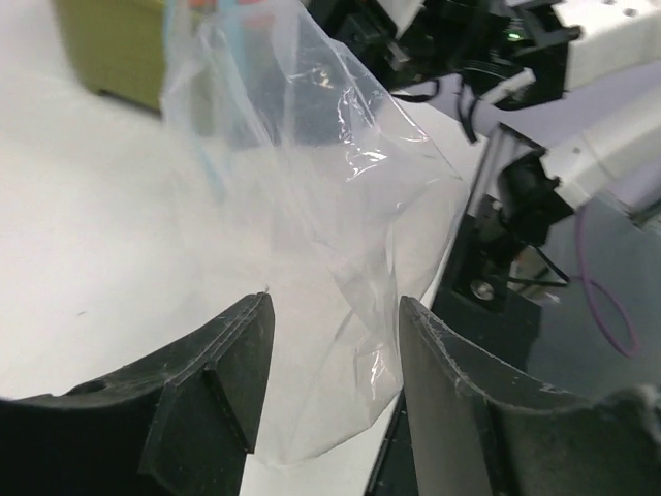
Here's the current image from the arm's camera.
Operator: What margin of depth does the spot at pixel <16, 354> have over the spot at pixel <528, 380>? Answer in mm. Number only.
Robot: 298
Operator: Need depth of the spot at pixel <423, 110> from the camera. Answer in mm. Number only.
Robot: 762
Operator: Let me know the depth of the spot at pixel <574, 252>. Answer in mm. Number only.
Robot: 666
Operator: Given the spot at pixel <77, 131> and the spot at pixel <45, 289>, return the one closer to the camera.
Robot: spot at pixel <45, 289>
Operator: How far is the spot at pixel <641, 261> from me, looking through this camera? Answer in mm. Number only.
Robot: 704
Operator: Please compute the straight-line distance between the spot at pixel <45, 289> and the spot at pixel <641, 261>. Answer in mm. Number only.
Robot: 820
